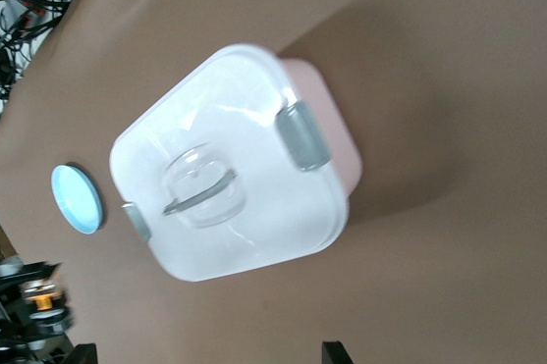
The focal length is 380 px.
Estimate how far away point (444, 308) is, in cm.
51.3
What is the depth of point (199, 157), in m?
0.456
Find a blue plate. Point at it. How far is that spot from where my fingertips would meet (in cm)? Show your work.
Where the fingertips would meet: pixel (209, 349), depth ≈ 16.4 cm
Blue plate: pixel (74, 190), depth ≈ 95.1 cm
Forward = object depth - fingertip depth = 95.1 - 16.4 = 78.7 cm
Right of the fingertips ≈ -39.3 cm
Down from the fingertips ≈ -11.2 cm
Distance = √(forward² + right² + down²) = √(78.7² + (-39.3)² + (-11.2)²) = 88.7 cm
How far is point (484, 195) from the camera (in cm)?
43.2
